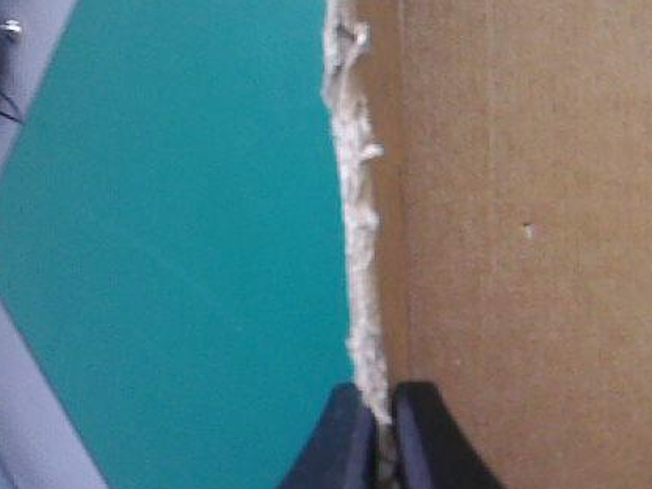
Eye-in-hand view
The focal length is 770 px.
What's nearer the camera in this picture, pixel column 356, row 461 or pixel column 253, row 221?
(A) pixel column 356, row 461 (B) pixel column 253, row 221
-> A
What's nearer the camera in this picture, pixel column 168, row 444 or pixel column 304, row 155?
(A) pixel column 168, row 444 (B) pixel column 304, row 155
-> B
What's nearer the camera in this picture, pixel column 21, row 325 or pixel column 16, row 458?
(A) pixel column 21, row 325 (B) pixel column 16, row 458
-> A
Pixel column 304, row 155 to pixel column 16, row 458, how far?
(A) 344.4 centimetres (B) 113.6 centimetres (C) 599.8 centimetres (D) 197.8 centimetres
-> D
